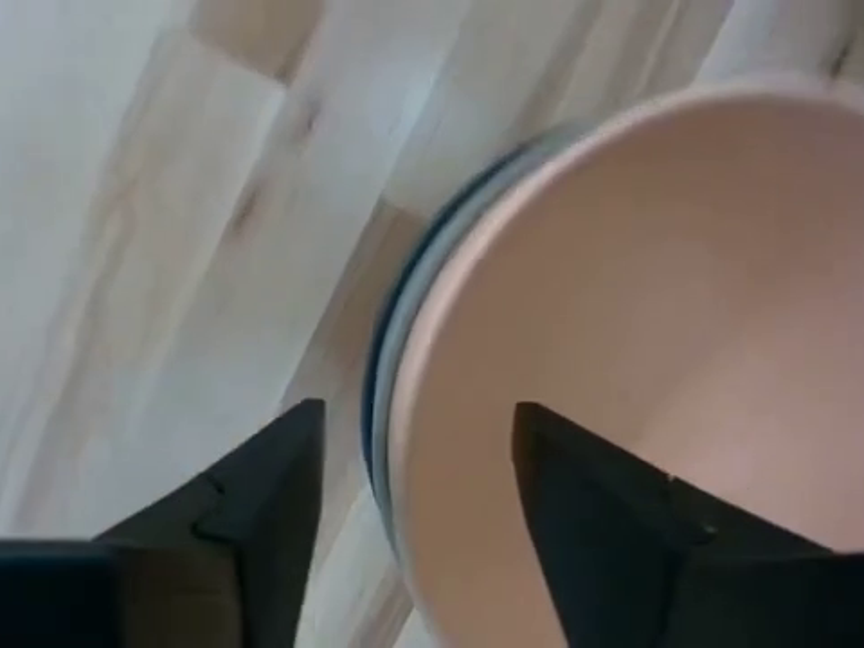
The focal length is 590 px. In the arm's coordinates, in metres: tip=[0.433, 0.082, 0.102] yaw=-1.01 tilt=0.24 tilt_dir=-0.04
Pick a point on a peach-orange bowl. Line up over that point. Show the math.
Peach-orange bowl: at (690, 290)
Spot straight below the gripper: (365, 340)
Gap right in the picture ≈ 0.095 m
Gap up in the picture ≈ 0.020 m
Picture right, in the arm's axes = (cos(yaw), sin(yaw)) = (cos(-1.01), sin(-1.01)) = (0.532, -0.847)
Picture up, in the arm's axes = (-sin(yaw), cos(yaw)) = (0.847, 0.532)
Move = gap right × picture right + gap up × picture up = 0.095 × (0.532, -0.847) + 0.020 × (0.847, 0.532) = (0.067, -0.070) m
Target = tip + move = (0.433, 0.082) + (0.067, -0.070) = (0.500, 0.012) m
Distance to move = √(0.067² + (-0.070)²) = 0.097 m
Already lined up (within 0.02 m)? 0.097 ≥ 0.02, so no
